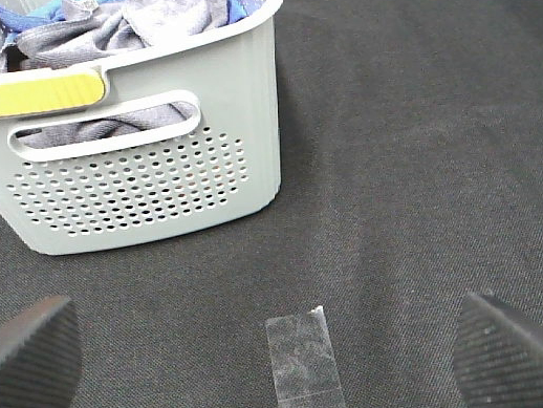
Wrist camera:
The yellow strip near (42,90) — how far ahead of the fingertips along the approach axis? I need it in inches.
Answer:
8 in
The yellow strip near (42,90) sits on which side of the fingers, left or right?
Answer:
left
